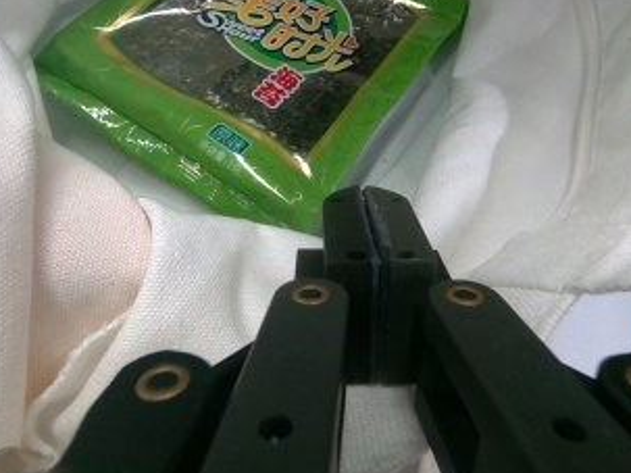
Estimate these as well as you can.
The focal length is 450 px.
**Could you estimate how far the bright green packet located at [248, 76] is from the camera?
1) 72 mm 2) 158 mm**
2) 158 mm

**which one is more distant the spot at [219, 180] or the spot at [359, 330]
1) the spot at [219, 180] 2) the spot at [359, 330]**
1) the spot at [219, 180]

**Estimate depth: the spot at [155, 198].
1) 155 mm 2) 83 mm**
1) 155 mm

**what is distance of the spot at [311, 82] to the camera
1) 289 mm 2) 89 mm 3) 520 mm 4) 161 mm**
4) 161 mm

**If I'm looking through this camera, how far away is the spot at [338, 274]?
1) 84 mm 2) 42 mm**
1) 84 mm

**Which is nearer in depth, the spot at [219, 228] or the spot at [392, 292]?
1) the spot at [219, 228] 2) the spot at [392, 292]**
2) the spot at [392, 292]

